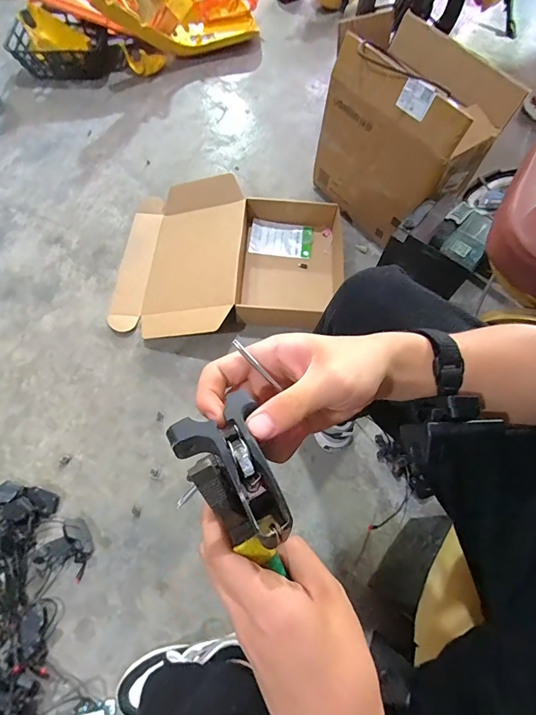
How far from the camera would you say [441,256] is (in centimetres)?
77.8

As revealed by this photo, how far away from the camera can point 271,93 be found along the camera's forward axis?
4.938ft

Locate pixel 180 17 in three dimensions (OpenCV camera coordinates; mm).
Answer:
(-362, -1405, 1550)

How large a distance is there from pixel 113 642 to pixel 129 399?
469 mm

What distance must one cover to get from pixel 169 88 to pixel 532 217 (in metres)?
1.453

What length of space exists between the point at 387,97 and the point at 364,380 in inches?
35.09

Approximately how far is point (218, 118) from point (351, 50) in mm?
696

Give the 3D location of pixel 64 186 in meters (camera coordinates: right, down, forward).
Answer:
(-0.648, -0.543, 1.192)

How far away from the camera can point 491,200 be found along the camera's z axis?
3.730ft

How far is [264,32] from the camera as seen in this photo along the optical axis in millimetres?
1638

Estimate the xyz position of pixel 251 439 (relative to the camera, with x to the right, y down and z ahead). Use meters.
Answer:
(-0.008, 0.042, 0.189)

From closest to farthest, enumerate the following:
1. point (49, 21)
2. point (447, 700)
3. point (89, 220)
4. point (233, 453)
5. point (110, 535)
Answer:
point (233, 453), point (447, 700), point (110, 535), point (89, 220), point (49, 21)

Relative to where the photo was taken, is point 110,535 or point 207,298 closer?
point 110,535

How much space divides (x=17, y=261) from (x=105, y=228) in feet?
0.836

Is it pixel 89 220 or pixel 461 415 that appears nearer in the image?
pixel 461 415

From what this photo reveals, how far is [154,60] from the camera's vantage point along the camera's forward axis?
141.9 centimetres

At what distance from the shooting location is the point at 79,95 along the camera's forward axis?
54.24 inches

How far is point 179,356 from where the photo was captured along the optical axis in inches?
36.92

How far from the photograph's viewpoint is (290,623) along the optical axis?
186 mm

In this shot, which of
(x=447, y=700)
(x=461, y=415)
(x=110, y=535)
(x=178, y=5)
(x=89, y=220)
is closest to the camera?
(x=461, y=415)

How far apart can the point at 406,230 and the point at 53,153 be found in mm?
1197

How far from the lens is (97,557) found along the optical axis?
747mm

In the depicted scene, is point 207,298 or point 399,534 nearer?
point 399,534
